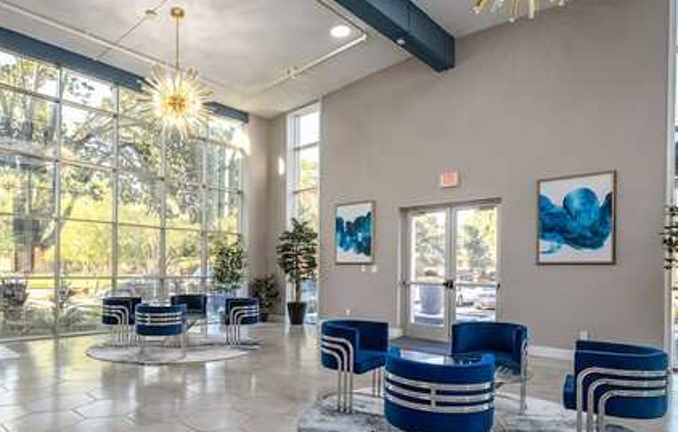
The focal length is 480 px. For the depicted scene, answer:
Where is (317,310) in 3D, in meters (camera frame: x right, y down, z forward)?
(-0.50, 2.07, 10.42)

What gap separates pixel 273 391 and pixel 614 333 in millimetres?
4611

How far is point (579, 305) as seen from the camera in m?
6.94

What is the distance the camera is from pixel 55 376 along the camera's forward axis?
5274 mm

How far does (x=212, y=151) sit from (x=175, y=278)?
301cm

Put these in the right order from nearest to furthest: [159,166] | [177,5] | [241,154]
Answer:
[177,5] → [159,166] → [241,154]

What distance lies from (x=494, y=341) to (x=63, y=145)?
766cm

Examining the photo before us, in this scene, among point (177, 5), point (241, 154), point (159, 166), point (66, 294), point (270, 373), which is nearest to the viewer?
point (270, 373)

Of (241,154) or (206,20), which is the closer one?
(206,20)

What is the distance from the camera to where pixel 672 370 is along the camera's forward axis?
6354mm

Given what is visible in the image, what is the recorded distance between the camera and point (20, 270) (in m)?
7.60

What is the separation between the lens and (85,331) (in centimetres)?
840

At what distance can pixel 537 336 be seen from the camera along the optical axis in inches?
286

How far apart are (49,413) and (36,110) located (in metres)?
5.93

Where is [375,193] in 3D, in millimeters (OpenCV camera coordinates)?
(666, -424, 9426)

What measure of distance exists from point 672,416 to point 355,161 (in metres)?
6.60

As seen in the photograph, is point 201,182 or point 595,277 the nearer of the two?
point 595,277

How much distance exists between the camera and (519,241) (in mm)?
7552

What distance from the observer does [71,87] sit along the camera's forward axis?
8.42m

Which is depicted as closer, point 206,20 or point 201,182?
point 206,20

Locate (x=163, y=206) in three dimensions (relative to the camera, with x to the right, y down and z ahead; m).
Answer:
(-3.68, -0.20, 9.76)

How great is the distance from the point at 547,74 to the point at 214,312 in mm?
8004

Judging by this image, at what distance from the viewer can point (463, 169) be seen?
26.9 ft
